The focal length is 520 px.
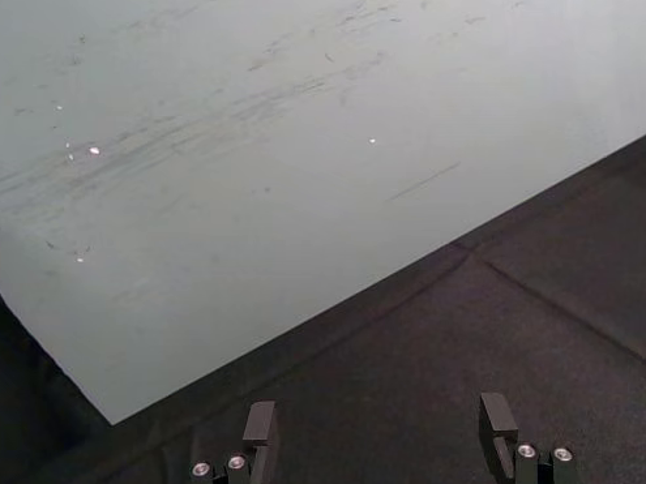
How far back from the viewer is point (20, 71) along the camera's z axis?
60.9cm

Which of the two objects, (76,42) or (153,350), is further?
(153,350)

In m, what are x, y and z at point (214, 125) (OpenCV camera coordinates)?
(-0.131, -0.142, 0.637)

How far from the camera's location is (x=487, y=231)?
577 mm

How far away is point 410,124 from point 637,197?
0.979ft

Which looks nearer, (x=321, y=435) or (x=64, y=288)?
(x=321, y=435)

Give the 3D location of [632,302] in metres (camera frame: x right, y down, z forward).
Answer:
(0.227, 0.044, 0.365)

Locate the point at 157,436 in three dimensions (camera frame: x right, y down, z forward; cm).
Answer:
(-16.2, 19.1, 52.9)

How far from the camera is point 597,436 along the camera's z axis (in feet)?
0.941

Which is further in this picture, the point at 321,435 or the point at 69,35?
the point at 69,35

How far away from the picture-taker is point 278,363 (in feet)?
1.786

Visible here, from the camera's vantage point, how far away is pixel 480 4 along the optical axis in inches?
25.51

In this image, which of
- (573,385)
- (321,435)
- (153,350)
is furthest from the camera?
(153,350)

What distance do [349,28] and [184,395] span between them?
18.44 inches

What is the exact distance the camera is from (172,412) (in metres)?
0.553

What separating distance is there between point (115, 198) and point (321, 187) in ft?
0.836

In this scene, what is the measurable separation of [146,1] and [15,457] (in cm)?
54.2

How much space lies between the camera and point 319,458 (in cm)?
40.2

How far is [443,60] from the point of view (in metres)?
0.662

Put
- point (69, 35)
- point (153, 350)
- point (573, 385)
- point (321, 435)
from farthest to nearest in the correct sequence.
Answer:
1. point (153, 350)
2. point (69, 35)
3. point (321, 435)
4. point (573, 385)

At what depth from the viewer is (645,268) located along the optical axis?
1.277 feet

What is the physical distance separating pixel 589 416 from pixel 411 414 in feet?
0.436

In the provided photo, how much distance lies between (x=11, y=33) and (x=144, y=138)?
18.3cm
